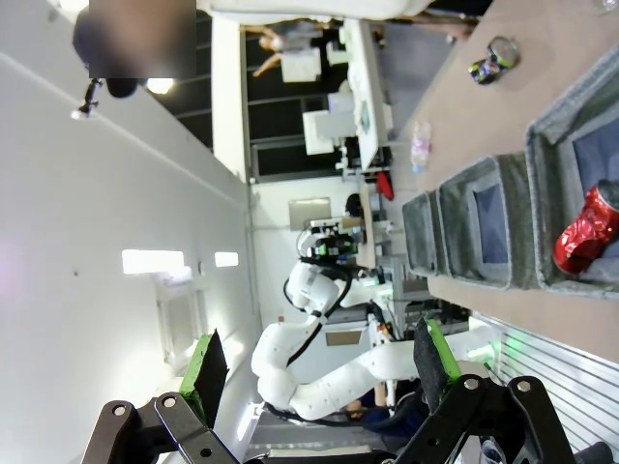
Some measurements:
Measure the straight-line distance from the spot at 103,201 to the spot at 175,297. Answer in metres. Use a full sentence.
As the crow flies, the spot at 103,201 to the spot at 175,297 is 1.15 m.
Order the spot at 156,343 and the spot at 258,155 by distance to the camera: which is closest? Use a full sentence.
Out of the spot at 156,343 and the spot at 258,155, closest to the camera is the spot at 156,343.
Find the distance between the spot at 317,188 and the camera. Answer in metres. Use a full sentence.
The range from the camera to the spot at 317,188 is 5.67 m.
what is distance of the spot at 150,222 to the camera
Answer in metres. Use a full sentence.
Seen from the camera, the spot at 150,222 lies at a depth of 2.67 m.
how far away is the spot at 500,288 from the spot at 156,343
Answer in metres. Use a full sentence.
Measured point to point, the spot at 156,343 and the spot at 500,288 are 2.57 m apart.
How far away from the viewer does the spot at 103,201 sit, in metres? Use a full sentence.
From the lens, the spot at 103,201 is about 2.08 m away.
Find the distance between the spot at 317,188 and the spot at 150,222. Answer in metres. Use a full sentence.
From the spot at 317,188 to the spot at 150,222 it is 3.40 m.
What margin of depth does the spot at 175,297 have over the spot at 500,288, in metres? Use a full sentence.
The depth of the spot at 175,297 minus the depth of the spot at 500,288 comes out to 2.42 m.
